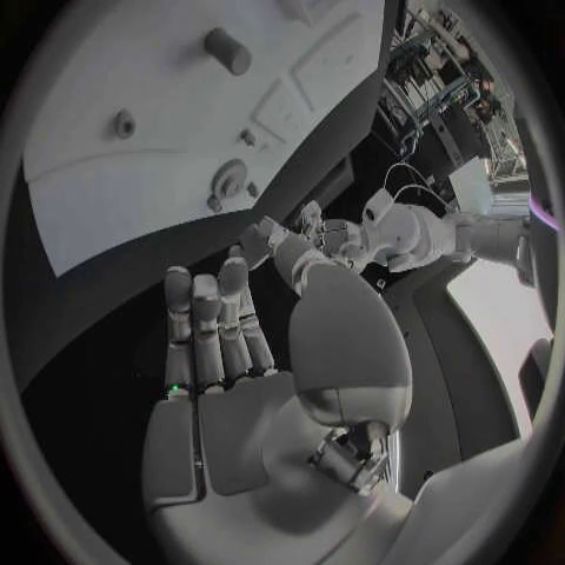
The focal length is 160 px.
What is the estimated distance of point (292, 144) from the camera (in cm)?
25.9

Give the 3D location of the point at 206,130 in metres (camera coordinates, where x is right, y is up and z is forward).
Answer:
(-0.071, 0.122, 0.121)

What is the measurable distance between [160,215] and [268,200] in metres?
0.33

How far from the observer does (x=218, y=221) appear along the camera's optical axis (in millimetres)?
320

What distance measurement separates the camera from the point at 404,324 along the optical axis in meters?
1.75

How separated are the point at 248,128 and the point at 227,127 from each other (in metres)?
0.04

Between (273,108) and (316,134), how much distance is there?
0.598ft

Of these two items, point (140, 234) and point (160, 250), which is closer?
point (140, 234)

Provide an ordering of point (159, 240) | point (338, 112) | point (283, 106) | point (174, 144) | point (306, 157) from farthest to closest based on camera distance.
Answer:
point (306, 157) → point (338, 112) → point (159, 240) → point (283, 106) → point (174, 144)

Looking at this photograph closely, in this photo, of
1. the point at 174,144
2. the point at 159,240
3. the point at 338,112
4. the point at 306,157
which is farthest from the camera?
the point at 306,157

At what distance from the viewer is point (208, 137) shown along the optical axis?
0.431 ft

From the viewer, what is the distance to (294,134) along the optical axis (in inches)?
9.08

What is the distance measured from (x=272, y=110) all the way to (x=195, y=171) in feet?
0.36

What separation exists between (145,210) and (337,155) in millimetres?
606

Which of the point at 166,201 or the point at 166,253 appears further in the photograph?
the point at 166,253

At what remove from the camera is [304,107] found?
0.589 feet

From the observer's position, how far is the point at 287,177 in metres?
0.39

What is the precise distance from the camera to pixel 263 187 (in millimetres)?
336

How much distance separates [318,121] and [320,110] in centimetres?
3.1

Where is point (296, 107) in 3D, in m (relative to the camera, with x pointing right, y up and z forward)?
(0.025, 0.197, 0.170)

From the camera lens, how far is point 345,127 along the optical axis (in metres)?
0.33

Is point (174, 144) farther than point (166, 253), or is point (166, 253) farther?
point (166, 253)

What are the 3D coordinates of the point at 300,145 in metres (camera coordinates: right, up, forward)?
(0.048, 0.232, 0.285)
